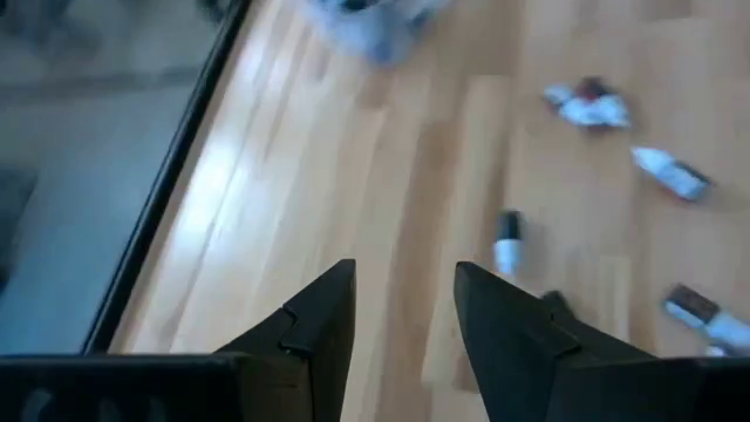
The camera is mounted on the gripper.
1. Along the approach direction, how far is the bottle at (675,175) past the fingertips, in centimetres? Answer in a sentence.
For the fingertips to be even with the bottle at (675,175), the arm must advance 16.3 cm.
2. quick check: the bottle at (675,175) left or right of the tool tip
Answer in a sentence.
To line up with the bottle at (675,175), the gripper must shift right.
